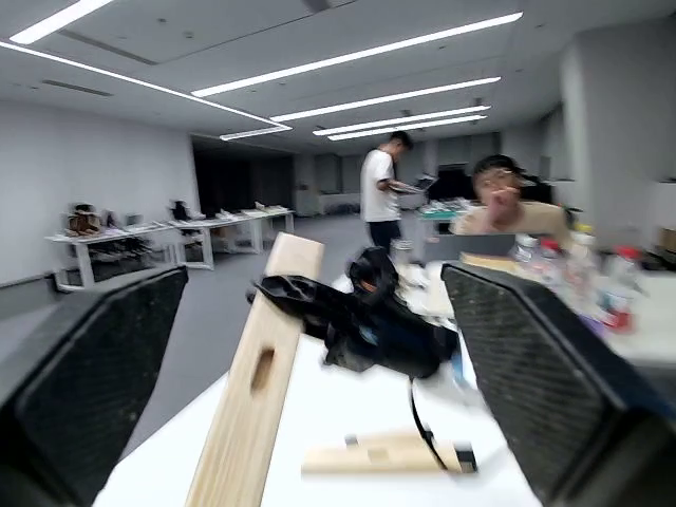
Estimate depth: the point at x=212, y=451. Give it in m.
about 0.166 metres
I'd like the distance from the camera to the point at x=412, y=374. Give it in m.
about 0.319 metres
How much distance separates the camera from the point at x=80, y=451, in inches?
about 2.8 inches
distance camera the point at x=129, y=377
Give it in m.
about 0.078 metres
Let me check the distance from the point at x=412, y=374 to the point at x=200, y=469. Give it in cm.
about 21.4 centimetres
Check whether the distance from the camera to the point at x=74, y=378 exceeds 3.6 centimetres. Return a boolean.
true
